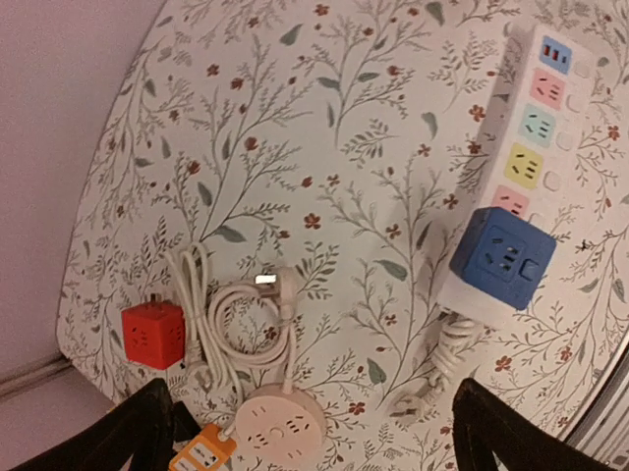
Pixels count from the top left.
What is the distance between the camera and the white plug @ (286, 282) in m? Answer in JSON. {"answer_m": 0.306}
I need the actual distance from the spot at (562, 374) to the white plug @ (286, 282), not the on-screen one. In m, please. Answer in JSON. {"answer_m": 0.318}
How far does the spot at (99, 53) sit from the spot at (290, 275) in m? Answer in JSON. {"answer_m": 0.362}
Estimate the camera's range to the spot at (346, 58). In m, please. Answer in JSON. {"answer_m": 0.313}
